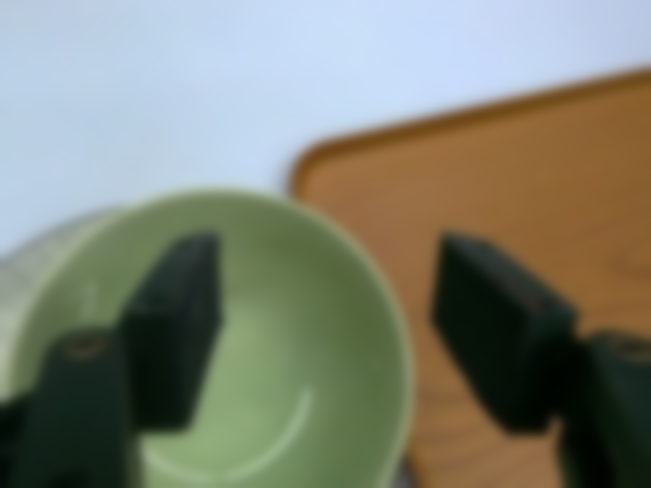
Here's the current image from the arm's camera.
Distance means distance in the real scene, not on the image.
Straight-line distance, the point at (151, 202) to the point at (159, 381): 0.091 meters.
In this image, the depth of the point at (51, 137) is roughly 0.228 meters.
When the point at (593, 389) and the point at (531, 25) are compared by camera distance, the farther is the point at (531, 25).
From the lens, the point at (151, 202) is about 0.148 meters away.
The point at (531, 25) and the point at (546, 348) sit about 0.372 meters from each other.
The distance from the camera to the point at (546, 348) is 0.075 meters.
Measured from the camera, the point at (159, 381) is 0.072 meters away.
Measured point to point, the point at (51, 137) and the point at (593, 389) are 0.260 meters apart.
